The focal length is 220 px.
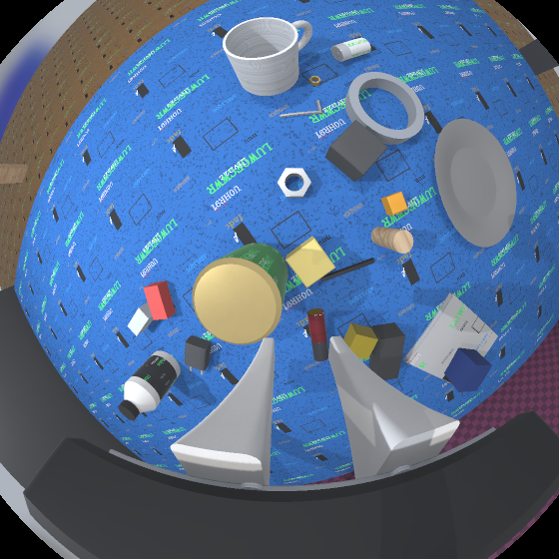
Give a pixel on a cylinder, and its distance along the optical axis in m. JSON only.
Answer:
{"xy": [392, 239], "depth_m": 0.183}

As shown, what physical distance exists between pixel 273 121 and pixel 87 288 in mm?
426

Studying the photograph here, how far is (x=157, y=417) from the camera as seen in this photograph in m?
0.38

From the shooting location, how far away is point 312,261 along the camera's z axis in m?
0.22

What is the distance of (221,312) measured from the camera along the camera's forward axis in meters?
0.17

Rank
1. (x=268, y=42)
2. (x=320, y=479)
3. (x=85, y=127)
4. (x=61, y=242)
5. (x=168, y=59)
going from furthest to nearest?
(x=320, y=479) → (x=61, y=242) → (x=85, y=127) → (x=168, y=59) → (x=268, y=42)

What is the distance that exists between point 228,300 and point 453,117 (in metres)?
0.39

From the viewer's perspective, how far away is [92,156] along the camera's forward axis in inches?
9.38

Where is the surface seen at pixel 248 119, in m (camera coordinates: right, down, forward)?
(-0.039, -0.197, 0.218)

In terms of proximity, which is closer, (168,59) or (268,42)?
(268,42)

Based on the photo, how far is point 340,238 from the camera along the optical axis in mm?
250

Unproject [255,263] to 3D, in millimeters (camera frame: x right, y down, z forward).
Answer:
(-18, -12, 159)

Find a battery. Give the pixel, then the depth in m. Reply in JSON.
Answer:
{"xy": [318, 333], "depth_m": 0.263}

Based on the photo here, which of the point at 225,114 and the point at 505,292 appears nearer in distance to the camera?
the point at 225,114

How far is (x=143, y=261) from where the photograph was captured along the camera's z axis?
0.28 meters

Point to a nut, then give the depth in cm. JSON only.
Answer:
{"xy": [294, 173], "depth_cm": 21.9}

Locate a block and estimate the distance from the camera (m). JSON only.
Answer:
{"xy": [309, 262], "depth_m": 0.223}

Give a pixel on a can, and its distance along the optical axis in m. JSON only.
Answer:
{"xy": [242, 293], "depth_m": 0.161}

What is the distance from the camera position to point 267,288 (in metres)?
0.16

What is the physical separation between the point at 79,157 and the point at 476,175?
66.0 centimetres

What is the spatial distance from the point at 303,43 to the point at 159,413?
703 millimetres

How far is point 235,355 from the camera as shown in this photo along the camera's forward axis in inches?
12.09
